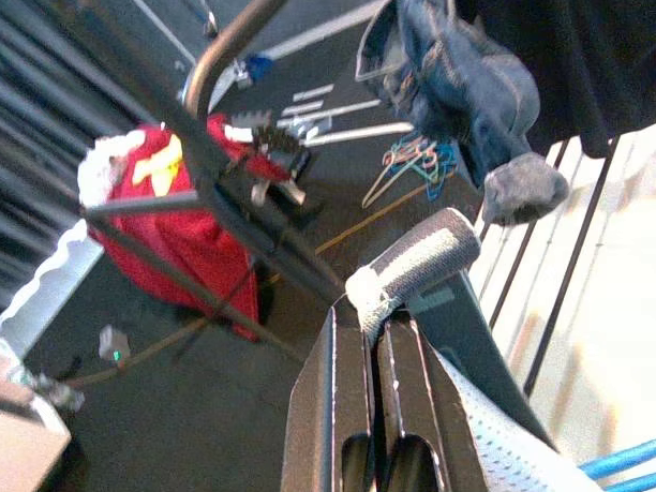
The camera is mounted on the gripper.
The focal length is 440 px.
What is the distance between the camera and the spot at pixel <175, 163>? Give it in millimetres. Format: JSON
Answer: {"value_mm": 1446}
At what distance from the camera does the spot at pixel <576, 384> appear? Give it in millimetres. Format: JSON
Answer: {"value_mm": 853}
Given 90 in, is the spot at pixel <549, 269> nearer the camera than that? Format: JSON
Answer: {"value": true}
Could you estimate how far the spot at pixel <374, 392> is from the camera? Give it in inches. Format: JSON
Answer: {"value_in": 3.0}
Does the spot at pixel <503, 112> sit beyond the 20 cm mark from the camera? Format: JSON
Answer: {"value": true}
